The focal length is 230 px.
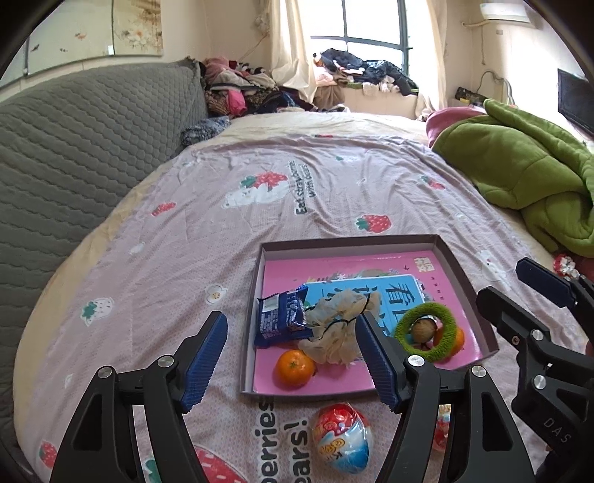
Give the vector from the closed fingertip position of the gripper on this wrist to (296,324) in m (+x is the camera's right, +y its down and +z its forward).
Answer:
(0.003, 0.039, 0.104)

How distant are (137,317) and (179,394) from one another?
0.30 meters

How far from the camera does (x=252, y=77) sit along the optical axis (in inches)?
61.79

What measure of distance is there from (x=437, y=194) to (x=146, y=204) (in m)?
0.76

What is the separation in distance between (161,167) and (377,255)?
902 mm

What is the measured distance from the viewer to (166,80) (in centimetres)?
86.6

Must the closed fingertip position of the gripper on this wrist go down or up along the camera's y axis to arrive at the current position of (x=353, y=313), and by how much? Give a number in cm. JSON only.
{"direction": "down", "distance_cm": 2.5}

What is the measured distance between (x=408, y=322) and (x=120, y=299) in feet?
1.41

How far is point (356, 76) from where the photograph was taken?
2017 millimetres

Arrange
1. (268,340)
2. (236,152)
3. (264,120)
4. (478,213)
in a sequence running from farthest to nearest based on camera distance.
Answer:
(264,120)
(236,152)
(478,213)
(268,340)

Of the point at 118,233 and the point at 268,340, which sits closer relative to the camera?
the point at 268,340

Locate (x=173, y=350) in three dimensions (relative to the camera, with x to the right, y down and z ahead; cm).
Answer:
(-15.4, 12.3, 24.7)

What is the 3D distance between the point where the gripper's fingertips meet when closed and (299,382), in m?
0.12

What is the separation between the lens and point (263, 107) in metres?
1.53

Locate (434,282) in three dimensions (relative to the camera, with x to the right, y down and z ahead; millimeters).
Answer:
(212, 42, 296)

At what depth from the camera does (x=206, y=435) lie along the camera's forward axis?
17.1 cm

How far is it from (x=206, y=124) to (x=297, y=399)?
4.481 ft

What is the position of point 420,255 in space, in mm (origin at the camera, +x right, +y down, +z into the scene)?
(211, 0, 339)

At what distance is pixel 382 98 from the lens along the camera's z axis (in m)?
2.12

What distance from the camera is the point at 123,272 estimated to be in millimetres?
346

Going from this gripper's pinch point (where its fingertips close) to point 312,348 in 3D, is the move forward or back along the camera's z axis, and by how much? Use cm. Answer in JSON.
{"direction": "forward", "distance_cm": 8.4}

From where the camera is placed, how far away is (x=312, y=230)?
41.3 cm

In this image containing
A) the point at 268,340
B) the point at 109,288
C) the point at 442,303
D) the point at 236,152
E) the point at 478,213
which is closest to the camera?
the point at 268,340

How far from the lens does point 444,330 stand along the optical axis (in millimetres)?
194

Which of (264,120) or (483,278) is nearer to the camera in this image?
(483,278)

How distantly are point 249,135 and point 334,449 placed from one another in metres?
1.12

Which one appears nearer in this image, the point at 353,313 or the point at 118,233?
the point at 353,313
